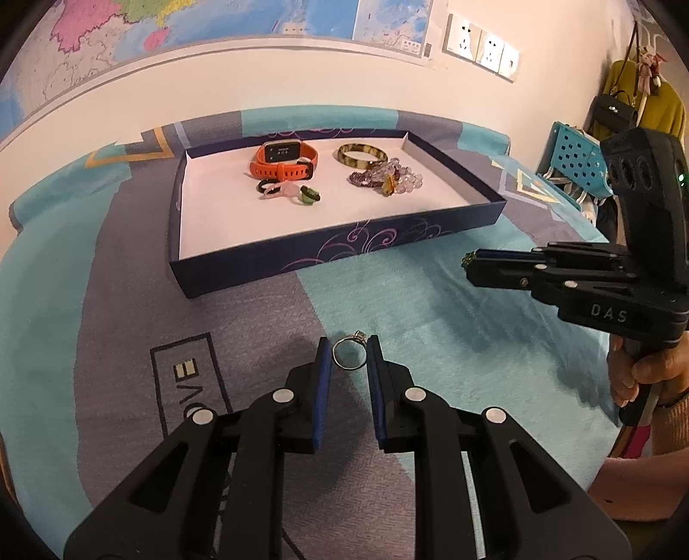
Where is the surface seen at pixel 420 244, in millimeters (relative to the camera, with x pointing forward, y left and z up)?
(208, -59, 27)

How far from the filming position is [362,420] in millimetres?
115

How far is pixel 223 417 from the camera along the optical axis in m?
0.069

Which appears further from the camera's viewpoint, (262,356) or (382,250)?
(382,250)

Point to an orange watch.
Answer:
(282, 162)

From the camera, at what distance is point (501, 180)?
0.351 metres

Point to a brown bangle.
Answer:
(361, 154)

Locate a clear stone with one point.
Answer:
(350,350)

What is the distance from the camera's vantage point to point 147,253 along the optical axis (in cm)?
16.1

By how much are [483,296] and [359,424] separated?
13.0 cm

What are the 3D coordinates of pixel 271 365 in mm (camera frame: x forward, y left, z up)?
(127, 39, -45)

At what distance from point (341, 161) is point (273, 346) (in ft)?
0.752

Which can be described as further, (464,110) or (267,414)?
(464,110)

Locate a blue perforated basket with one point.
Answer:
(577,160)

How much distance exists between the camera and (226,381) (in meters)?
0.117

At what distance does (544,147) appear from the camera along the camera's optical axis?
640 mm

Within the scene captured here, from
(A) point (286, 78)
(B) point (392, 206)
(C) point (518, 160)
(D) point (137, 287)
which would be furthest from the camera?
(C) point (518, 160)

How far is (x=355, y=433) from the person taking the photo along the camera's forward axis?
110 millimetres

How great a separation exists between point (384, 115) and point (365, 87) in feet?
0.190

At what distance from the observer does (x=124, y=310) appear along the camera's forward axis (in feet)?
0.418

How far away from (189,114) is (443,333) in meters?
0.387
